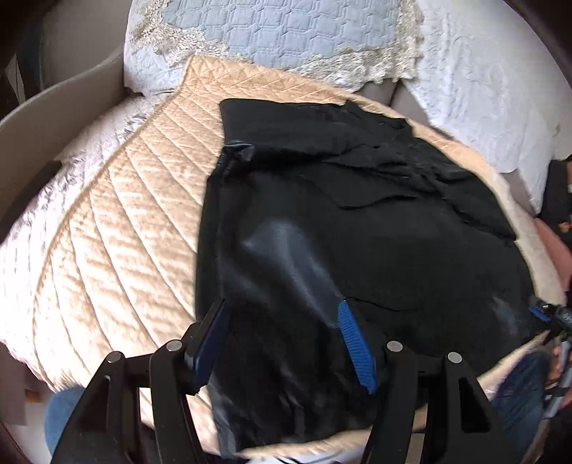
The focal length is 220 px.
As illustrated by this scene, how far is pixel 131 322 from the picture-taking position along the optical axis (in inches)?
4.42

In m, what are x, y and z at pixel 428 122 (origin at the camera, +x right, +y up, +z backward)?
(0.409, 0.343, -0.448)

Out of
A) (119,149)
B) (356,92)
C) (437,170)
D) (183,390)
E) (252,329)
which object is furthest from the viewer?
(356,92)

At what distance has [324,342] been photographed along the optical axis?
125 mm

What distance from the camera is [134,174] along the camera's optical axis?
18.7 centimetres

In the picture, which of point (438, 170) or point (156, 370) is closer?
point (156, 370)

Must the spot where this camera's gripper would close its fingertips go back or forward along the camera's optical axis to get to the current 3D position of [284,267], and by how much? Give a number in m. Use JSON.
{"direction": "forward", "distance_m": 0.022}

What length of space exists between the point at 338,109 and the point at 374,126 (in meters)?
0.083

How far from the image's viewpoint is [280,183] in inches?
8.17

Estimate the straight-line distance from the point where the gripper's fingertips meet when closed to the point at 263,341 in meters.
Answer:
0.027

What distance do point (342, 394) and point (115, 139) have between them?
1.318ft

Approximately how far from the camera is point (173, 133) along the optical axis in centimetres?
24.4

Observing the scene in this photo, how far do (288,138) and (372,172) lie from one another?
0.386 feet

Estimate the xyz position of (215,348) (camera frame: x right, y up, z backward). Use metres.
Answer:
(-0.028, -0.044, -0.082)

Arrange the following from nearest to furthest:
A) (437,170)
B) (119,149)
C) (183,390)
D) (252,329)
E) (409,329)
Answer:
(183,390) < (252,329) < (409,329) < (119,149) < (437,170)

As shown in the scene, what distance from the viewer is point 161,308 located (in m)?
0.124

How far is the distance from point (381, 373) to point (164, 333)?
0.121 metres

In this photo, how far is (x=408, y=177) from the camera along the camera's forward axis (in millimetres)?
280

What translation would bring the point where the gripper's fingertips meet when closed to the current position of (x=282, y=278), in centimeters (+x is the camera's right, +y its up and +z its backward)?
(0.0, 1.1, -1.7)

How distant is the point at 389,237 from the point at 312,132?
183mm

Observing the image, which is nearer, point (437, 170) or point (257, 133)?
point (257, 133)

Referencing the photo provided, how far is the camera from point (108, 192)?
167 millimetres

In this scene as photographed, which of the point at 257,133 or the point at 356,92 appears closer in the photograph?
the point at 257,133

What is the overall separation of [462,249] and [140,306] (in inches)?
14.50

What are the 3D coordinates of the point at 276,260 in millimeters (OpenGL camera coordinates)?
(-5, -11, -155)

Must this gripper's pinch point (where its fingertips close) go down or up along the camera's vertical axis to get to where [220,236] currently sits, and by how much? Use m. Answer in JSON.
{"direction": "up", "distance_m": 0.041}

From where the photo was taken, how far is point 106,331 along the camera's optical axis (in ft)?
0.339
